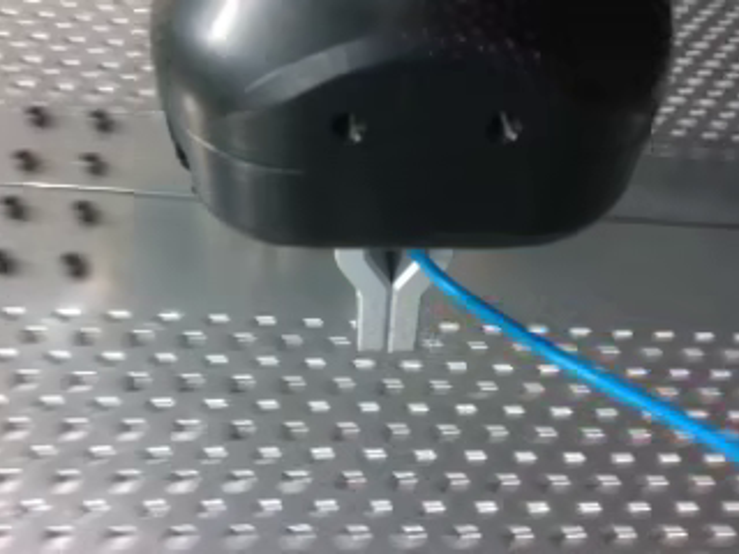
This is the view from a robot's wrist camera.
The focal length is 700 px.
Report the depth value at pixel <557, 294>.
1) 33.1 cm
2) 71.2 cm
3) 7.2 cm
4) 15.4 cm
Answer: 1) 33.1 cm
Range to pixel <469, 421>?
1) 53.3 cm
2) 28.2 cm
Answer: 2) 28.2 cm
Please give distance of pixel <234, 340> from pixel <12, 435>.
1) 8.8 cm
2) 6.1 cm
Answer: 1) 8.8 cm
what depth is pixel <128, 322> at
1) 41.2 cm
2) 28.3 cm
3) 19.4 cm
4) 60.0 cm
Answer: 2) 28.3 cm
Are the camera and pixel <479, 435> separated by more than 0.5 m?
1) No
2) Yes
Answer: 1) No
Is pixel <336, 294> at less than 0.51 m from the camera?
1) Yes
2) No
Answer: 1) Yes
